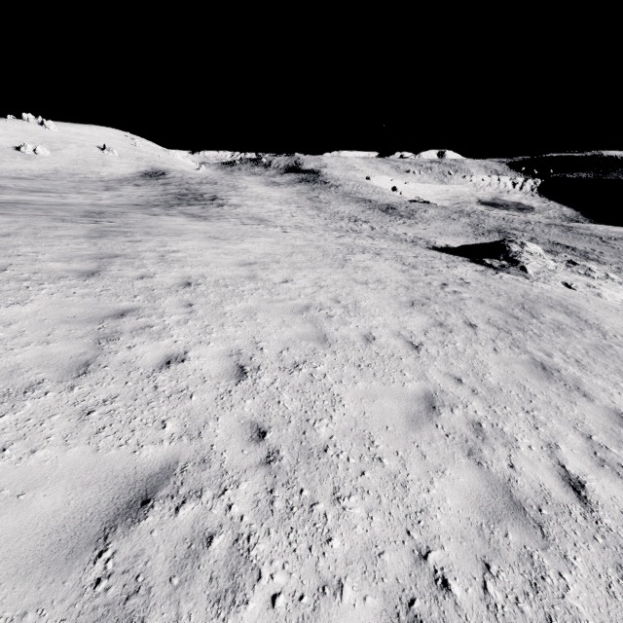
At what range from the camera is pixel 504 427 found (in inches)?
195

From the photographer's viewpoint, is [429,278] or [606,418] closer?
[606,418]

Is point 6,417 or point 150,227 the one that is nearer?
point 6,417

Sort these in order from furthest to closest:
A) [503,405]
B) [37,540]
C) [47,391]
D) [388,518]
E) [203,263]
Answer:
[203,263], [503,405], [47,391], [388,518], [37,540]

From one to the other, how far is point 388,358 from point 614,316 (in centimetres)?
1519

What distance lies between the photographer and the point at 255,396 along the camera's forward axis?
4.54 meters

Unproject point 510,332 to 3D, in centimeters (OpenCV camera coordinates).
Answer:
(606, 64, 948)

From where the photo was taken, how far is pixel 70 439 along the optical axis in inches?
130

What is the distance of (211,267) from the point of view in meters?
10.0

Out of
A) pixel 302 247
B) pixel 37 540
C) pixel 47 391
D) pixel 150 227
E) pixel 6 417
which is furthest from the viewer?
pixel 302 247

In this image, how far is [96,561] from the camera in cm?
239

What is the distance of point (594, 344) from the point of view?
988cm

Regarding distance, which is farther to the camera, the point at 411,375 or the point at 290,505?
the point at 411,375

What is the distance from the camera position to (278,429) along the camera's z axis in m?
4.01

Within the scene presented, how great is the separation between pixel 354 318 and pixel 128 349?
521 centimetres

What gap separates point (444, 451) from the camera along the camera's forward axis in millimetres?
4215

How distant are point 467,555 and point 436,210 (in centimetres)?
7540

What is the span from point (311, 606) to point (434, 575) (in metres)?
1.15

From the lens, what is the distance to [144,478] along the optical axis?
10.1 ft

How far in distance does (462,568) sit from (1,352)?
6169 mm

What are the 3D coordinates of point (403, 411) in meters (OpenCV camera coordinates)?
(1.44, 1.56, 4.86)

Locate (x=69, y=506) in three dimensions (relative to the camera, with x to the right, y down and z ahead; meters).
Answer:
(-2.10, 1.70, 2.71)

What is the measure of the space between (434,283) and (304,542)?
1320 cm
